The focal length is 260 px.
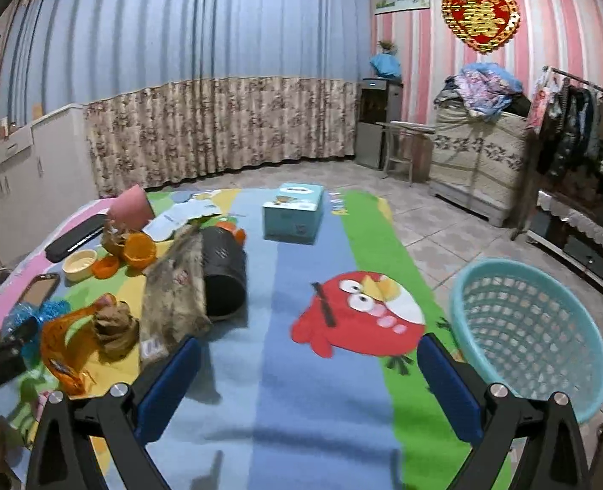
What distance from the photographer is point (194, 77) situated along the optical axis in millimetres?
1805

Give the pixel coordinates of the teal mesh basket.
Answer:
(532, 340)

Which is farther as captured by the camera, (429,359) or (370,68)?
(370,68)

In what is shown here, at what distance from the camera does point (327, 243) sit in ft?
1.150

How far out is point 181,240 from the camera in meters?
0.235

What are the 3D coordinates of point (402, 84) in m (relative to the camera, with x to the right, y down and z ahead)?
(1.078, -1.771, 2.311)

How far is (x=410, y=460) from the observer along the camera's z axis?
0.364 feet

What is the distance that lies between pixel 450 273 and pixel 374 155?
6.357 ft

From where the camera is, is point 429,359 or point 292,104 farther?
point 292,104

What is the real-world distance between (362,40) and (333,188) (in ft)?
6.695

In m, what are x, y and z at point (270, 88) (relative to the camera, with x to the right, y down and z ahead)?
(-0.308, -1.533, 2.229)

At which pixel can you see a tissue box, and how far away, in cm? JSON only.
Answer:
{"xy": [294, 211], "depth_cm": 34.1}

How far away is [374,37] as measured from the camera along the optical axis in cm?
231.8

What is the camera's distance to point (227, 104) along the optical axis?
2.102 m

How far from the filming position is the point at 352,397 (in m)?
0.160

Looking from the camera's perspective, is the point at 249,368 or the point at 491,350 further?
the point at 491,350

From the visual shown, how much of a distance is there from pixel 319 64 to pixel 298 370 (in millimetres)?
2923

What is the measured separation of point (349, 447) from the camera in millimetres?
125

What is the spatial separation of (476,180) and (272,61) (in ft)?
6.913

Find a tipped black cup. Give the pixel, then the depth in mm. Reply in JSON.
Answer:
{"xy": [225, 269], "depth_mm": 210}

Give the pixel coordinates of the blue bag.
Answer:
(53, 309)
